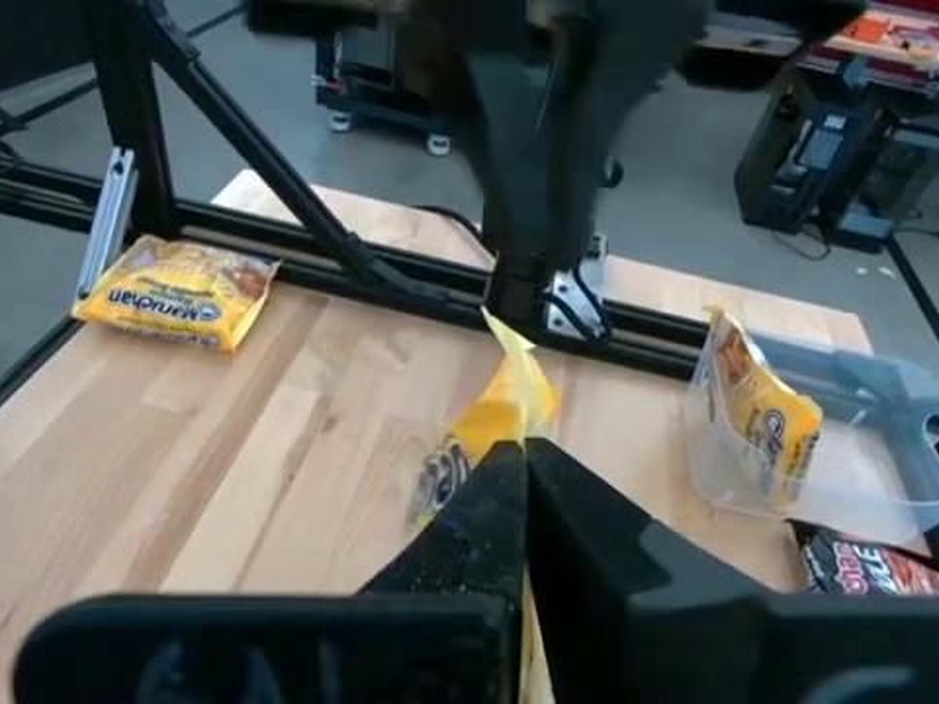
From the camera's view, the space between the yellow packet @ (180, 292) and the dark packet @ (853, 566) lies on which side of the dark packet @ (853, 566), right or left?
left

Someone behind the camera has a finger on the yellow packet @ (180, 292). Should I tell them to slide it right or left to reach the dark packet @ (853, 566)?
right

